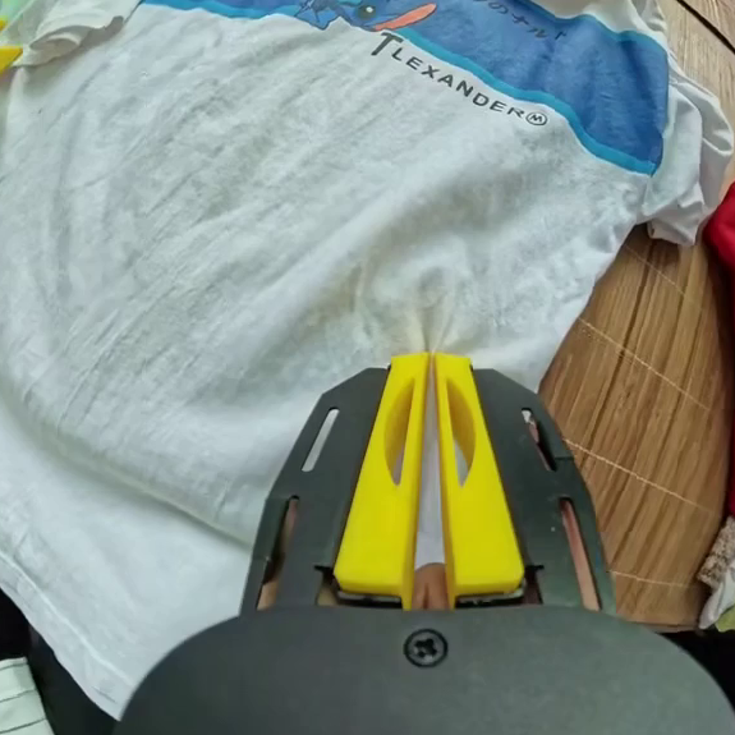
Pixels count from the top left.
Find the real distance, not the image one, between the surface at (595, 200) and the surface at (462, 185). I need it in centimetres. -> 9.3 cm
Compare the depth of the surface at (462, 185) and the surface at (379, 595). Which is farther? -> the surface at (462, 185)
How far apart are the surface at (269, 109) and the surface at (552, 216) in real space, point to point? I need it in centimetres. -> 18.8 cm
If I drew a straight line from the surface at (550, 298) to the surface at (379, 595), how long would it be? I need it in centimetres. -> 18.6 cm
What distance separates the surface at (269, 109) from the camera? I need it in centimetres. -> 18.6 cm
